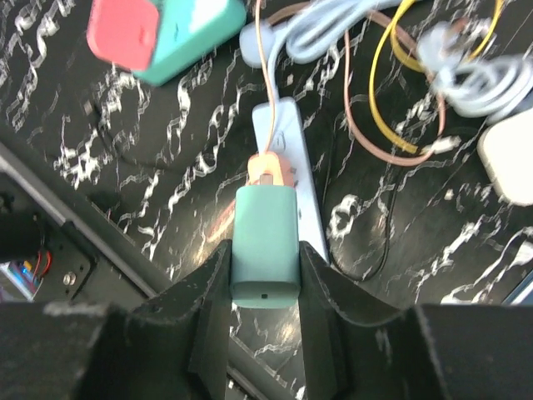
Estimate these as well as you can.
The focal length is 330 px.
Prompt: For a two-finger grasp, how wide is the teal plug at (265, 249), in m?
Response: 0.026

Prompt: In the real world, how long is the teal plug at (265, 249), in m?
Response: 0.051

Prompt: Tell me how far into the scene the teal plug at (265, 249) sits, measured from the camera. (Unit: m)
Response: 0.123

